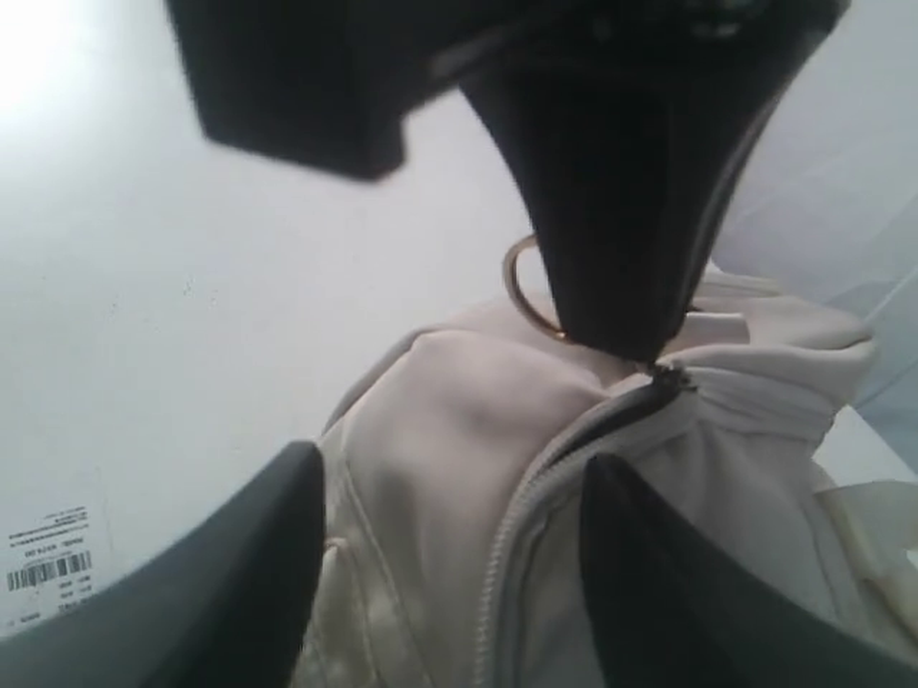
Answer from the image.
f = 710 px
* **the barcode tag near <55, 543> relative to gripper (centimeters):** 16.5 to the left, 12.1 down, 14.5 forward
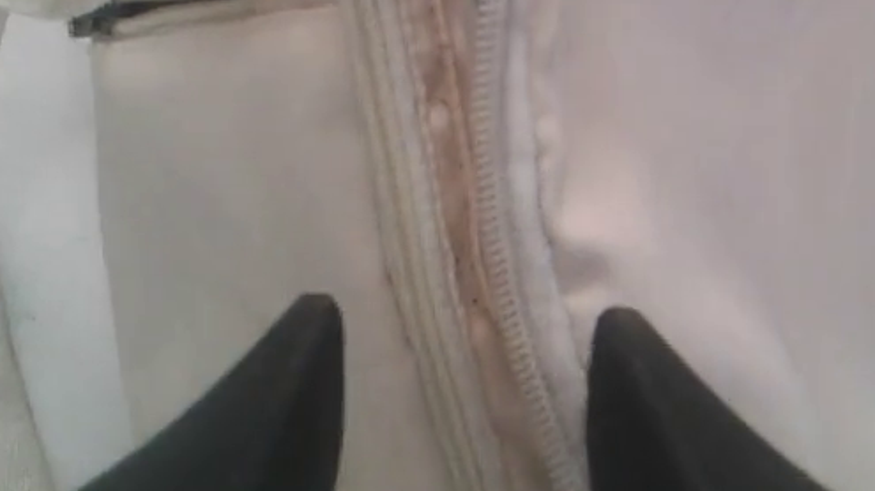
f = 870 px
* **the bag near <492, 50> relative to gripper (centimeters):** 0.5 to the right, 3.4 up, 4.2 forward
